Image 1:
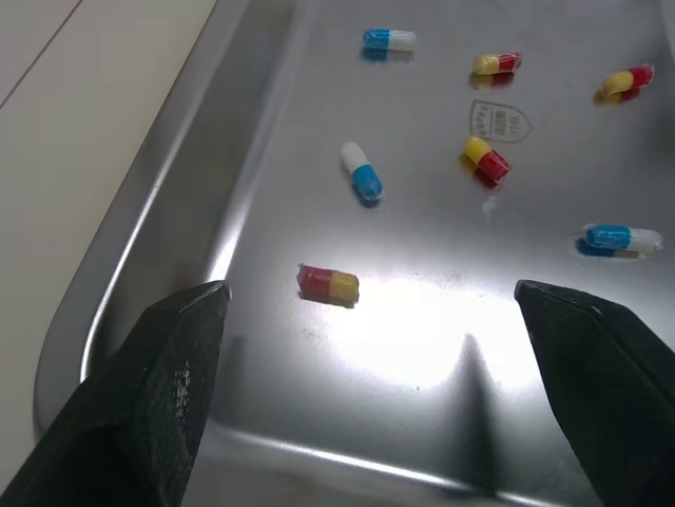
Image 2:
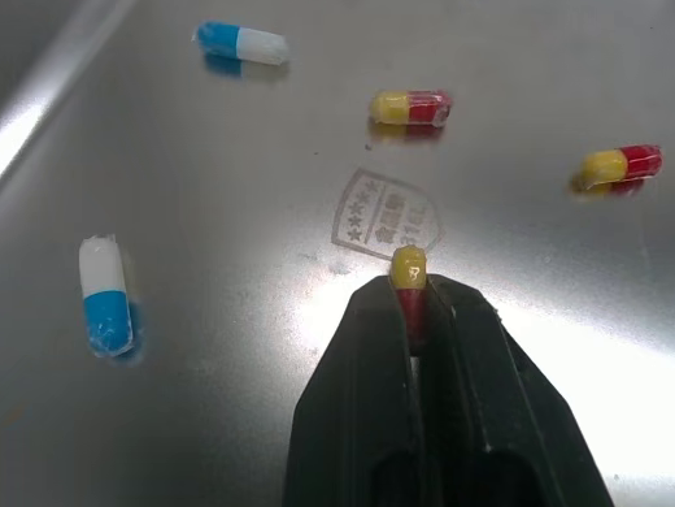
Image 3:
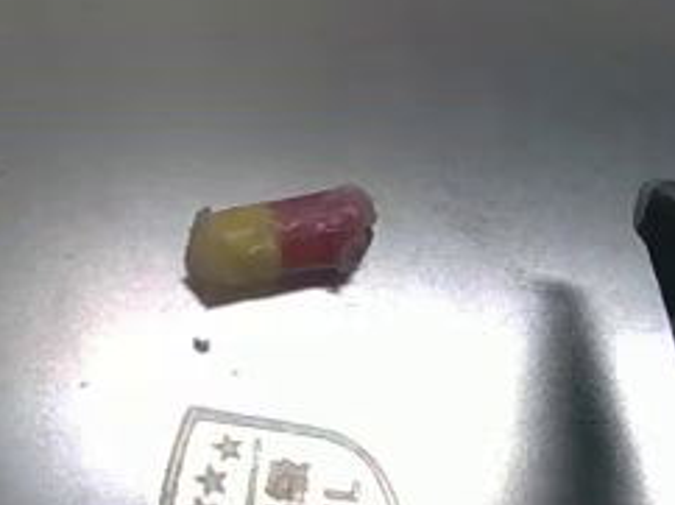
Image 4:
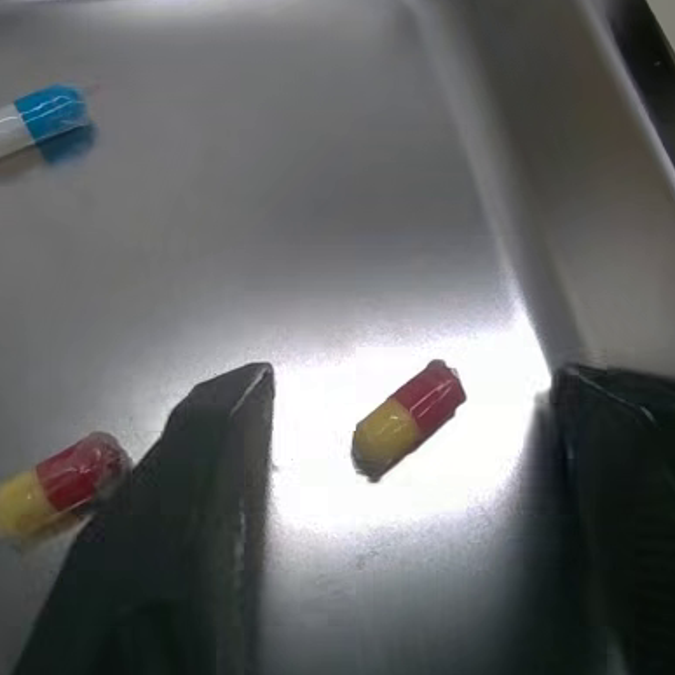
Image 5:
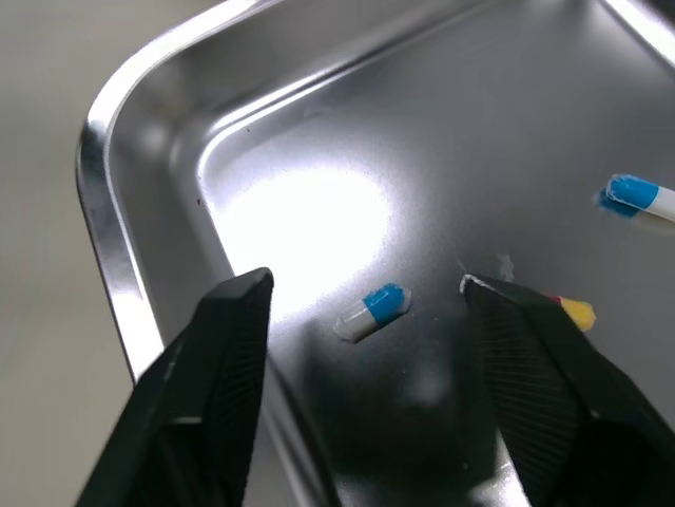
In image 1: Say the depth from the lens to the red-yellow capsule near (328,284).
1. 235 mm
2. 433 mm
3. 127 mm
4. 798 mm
3
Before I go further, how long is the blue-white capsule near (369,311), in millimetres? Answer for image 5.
25 mm
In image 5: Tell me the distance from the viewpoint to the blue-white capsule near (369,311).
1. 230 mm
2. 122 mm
2
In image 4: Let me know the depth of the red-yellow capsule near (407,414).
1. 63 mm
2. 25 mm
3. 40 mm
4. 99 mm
4
